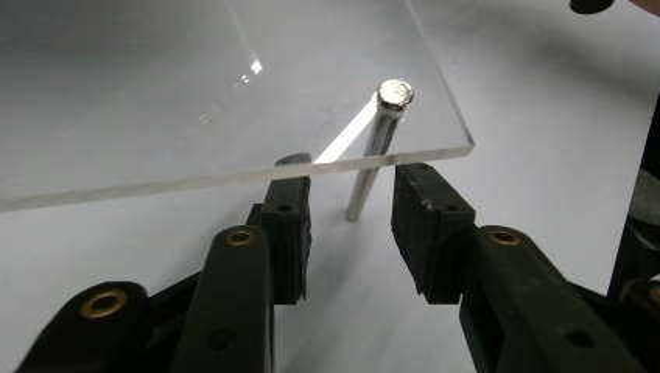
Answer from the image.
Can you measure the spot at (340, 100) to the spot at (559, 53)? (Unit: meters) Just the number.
0.191
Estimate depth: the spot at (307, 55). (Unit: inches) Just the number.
7.0
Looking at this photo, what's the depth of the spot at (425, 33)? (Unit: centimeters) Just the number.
21.6
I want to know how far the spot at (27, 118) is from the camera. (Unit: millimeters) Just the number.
124
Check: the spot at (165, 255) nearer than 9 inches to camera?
Yep.
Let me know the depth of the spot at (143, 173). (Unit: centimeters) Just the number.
12.4
